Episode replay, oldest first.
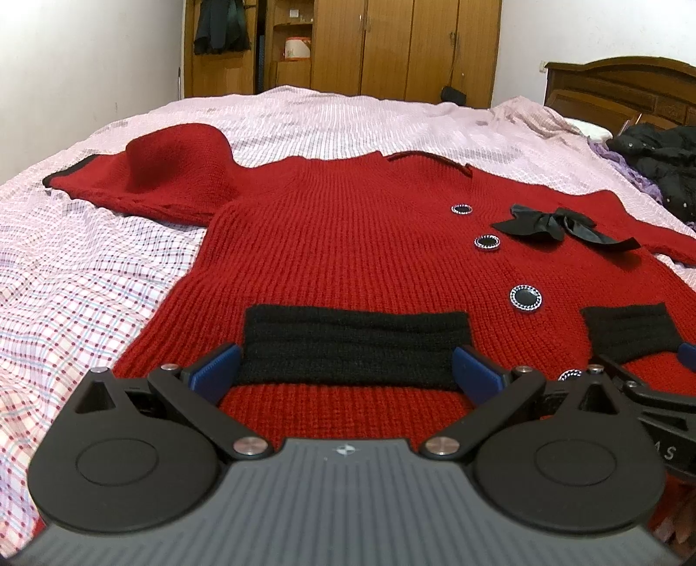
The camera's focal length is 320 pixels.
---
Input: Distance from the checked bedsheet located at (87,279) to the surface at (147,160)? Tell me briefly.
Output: My estimate is 18.6cm.
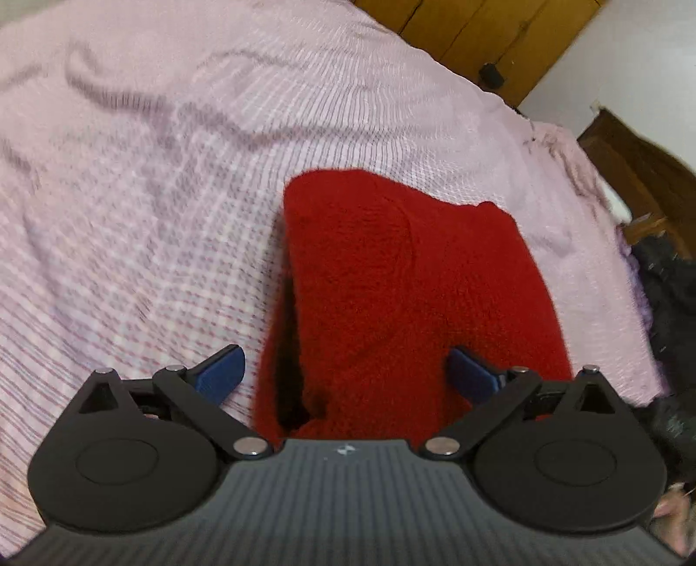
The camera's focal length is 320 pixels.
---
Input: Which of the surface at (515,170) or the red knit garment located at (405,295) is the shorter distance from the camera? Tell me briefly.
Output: the red knit garment located at (405,295)
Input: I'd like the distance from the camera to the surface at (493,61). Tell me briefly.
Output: It's about 201.4cm away.
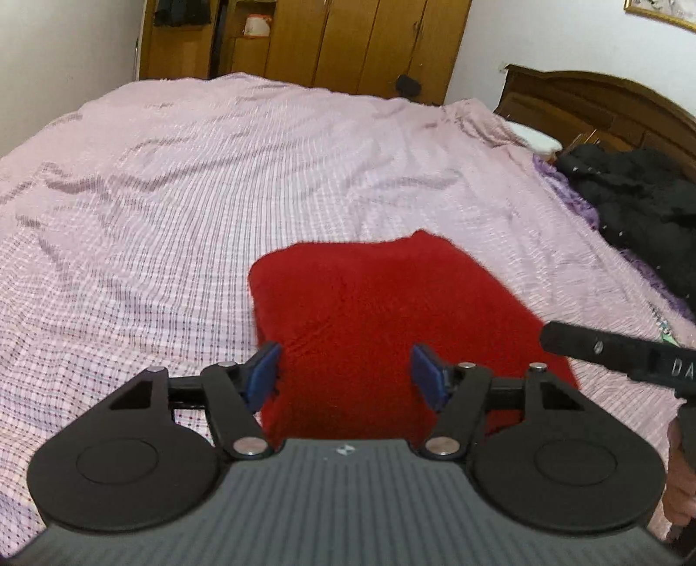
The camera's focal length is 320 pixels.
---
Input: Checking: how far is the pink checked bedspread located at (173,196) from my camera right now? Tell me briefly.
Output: I'd estimate 40.5cm.
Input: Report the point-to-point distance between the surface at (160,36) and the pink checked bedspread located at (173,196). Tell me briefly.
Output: Just about 312.6cm.
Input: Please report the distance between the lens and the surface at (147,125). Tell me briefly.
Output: Around 59.9cm.
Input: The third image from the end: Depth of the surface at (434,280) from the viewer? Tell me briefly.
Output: Roughly 20.2cm from the viewpoint.
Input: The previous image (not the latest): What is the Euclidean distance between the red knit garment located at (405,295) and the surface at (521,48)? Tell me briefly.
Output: Straight line: 286.4cm.
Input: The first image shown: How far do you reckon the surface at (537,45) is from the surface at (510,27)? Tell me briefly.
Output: Somewhere around 46.7cm.
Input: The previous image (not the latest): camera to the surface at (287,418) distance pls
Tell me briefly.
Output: Somewhere near 14.5cm.
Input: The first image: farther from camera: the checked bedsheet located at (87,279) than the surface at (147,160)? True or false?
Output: False
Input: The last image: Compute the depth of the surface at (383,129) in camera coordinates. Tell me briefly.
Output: The depth is 85.1cm.
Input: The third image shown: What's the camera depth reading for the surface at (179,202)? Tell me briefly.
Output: Approximately 39.8cm.
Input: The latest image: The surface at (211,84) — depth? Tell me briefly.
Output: The camera is 109.1cm from the surface at (211,84).
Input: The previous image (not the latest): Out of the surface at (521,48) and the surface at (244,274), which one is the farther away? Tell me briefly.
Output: I'd go with the surface at (521,48).
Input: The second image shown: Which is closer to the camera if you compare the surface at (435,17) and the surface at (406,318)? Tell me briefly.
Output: The surface at (406,318) is closest.
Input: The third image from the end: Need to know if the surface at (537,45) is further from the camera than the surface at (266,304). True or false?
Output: True
